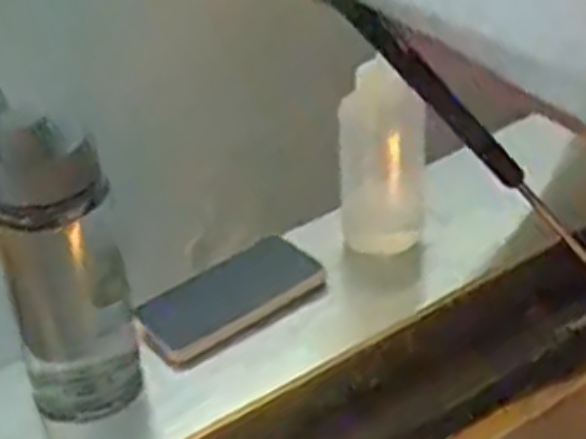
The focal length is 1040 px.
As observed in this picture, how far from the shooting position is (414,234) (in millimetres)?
981

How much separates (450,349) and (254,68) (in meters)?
0.286

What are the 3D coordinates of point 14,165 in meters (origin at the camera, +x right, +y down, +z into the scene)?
(-0.190, -0.037, 0.698)

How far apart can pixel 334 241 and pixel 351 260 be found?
0.076 meters

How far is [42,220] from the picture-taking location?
2.405ft

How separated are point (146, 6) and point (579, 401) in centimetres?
49.1

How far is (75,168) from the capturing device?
27.88 inches

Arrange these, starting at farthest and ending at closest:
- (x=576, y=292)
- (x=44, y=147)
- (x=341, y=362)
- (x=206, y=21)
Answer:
(x=576, y=292), (x=341, y=362), (x=206, y=21), (x=44, y=147)

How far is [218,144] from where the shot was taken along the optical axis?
3.055 feet

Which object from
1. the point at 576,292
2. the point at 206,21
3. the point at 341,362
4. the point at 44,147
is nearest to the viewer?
the point at 44,147

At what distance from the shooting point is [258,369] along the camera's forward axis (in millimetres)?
864

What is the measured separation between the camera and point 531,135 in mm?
1159

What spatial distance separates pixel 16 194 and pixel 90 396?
0.656ft

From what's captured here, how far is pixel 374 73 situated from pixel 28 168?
0.335 metres

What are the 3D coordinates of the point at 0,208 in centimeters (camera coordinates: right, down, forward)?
(-20.8, -0.8, 72.6)

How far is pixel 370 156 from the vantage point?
0.964m

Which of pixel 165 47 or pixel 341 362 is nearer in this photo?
pixel 165 47

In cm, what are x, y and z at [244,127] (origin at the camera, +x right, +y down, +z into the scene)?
(-4.3, -8.2, 92.1)

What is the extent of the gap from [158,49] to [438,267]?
0.351 meters

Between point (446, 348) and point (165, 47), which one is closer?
point (165, 47)

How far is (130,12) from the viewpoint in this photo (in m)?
0.712

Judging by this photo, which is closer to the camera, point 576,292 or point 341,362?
point 341,362

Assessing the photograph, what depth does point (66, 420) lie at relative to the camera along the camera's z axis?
830mm
